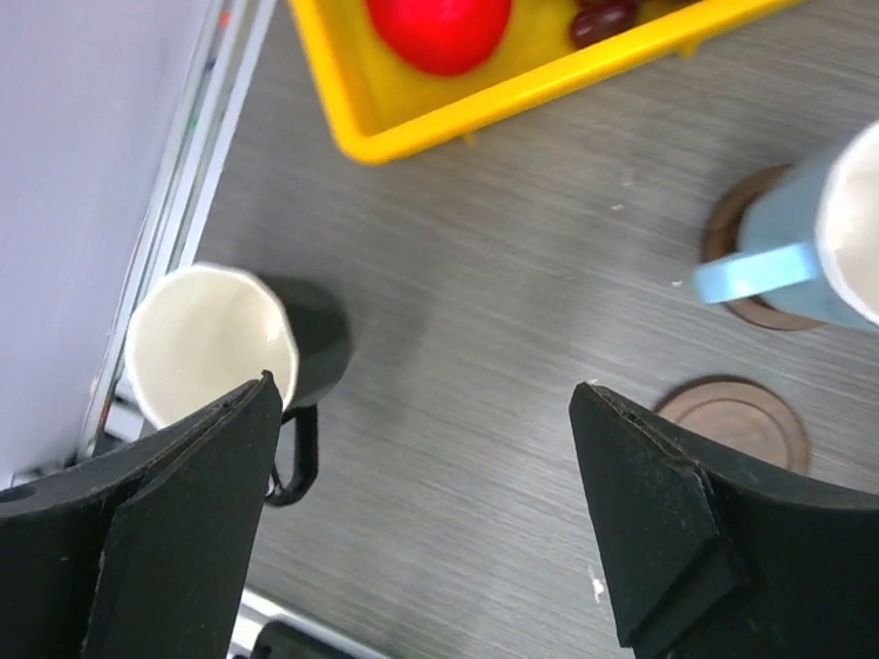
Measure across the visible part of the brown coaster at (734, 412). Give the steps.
Real span ~ 7.5 cm
Edges: (677, 388), (808, 442)
Span in pixels = sqrt((808 - 677)**2 + (442 - 388)**2) = 142 px
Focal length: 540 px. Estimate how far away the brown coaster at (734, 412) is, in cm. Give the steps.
Distance = focal length * real span / span in pixels = 540 * 7.5 / 142 = 28.5 cm
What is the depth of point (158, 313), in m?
0.249
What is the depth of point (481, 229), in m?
0.325
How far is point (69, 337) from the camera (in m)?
0.381
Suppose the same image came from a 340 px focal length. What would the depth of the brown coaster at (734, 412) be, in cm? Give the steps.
Distance = focal length * real span / span in pixels = 340 * 7.5 / 142 = 18.0 cm
